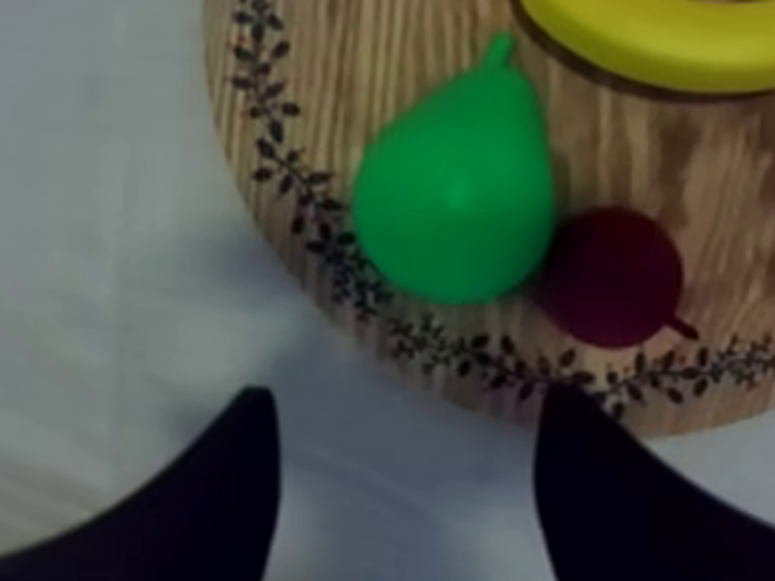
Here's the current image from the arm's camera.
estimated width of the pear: 7.5 cm
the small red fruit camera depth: 26.0 cm
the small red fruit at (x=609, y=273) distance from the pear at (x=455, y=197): 6.1 cm
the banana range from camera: 24.1 cm
